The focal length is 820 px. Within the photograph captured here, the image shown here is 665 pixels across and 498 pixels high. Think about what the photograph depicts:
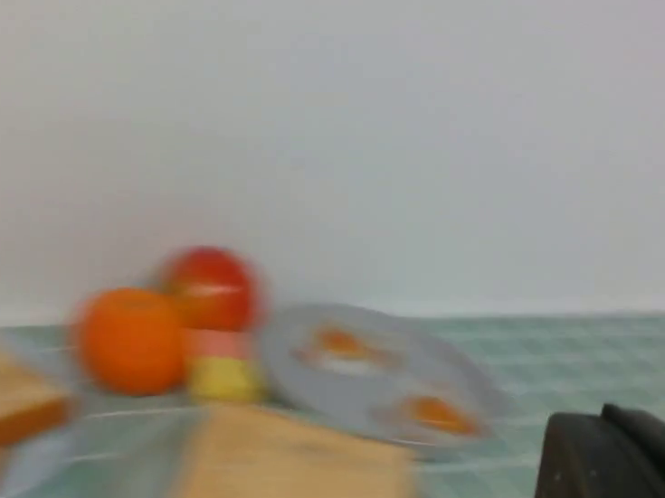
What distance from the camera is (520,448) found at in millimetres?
581

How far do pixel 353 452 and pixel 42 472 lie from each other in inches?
6.41

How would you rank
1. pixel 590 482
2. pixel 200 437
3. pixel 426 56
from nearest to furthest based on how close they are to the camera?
pixel 590 482
pixel 200 437
pixel 426 56

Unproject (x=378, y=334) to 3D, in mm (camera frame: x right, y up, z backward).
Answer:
(37, -69, -656)

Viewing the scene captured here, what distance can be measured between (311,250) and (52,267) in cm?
20.4

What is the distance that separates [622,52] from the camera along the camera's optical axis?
72.1 centimetres

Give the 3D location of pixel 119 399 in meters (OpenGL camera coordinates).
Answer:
(-0.133, -0.095, -0.504)

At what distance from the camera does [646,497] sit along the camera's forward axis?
0.095m

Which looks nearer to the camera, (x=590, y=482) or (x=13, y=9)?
(x=590, y=482)

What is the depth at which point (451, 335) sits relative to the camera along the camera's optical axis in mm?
718

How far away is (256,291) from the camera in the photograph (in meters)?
0.579

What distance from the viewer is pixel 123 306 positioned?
50.1 centimetres

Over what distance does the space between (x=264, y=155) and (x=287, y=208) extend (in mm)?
49

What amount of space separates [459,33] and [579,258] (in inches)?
10.96

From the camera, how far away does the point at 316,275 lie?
671mm

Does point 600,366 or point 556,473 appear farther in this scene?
point 600,366

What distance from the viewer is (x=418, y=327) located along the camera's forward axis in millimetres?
710

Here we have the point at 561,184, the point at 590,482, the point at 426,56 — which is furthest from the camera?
the point at 561,184

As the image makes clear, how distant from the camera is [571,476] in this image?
10.2 centimetres

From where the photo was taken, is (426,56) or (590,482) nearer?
(590,482)

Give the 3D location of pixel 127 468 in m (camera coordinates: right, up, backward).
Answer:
(-0.109, -0.117, -0.428)

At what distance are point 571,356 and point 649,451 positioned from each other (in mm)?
659

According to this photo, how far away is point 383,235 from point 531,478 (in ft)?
0.753
